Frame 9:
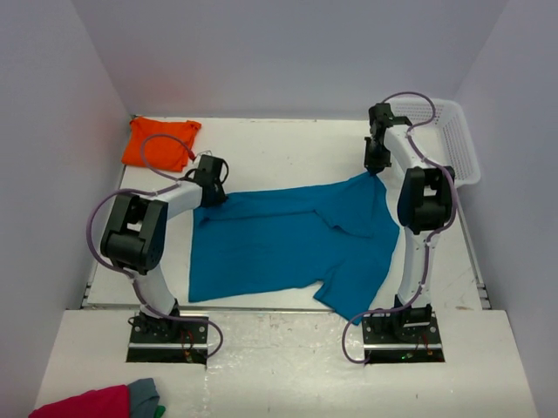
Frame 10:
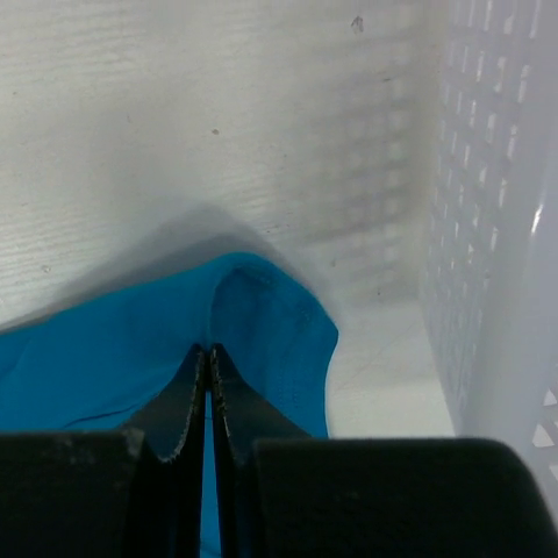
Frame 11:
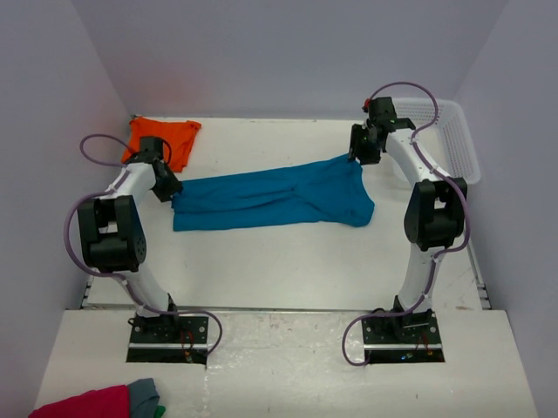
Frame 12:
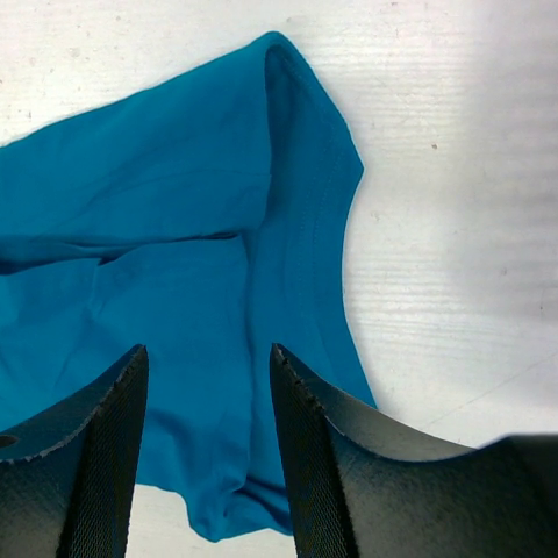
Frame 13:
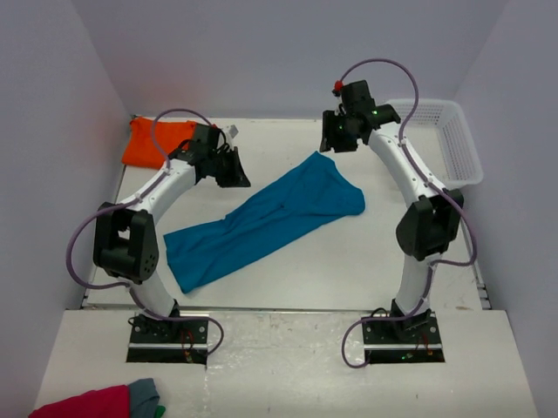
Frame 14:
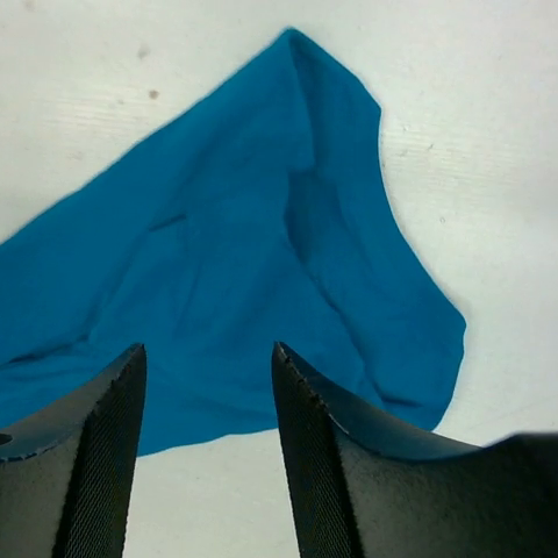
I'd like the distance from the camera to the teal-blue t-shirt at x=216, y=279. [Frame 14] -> Maybe 32.9 cm.
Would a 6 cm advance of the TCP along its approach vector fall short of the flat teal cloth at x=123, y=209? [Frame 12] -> yes
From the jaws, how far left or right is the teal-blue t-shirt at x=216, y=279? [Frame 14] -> 0.3 cm to the right, approximately.
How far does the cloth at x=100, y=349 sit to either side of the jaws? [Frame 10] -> Should be 4.5 cm to the left.
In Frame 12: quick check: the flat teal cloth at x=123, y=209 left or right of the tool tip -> left
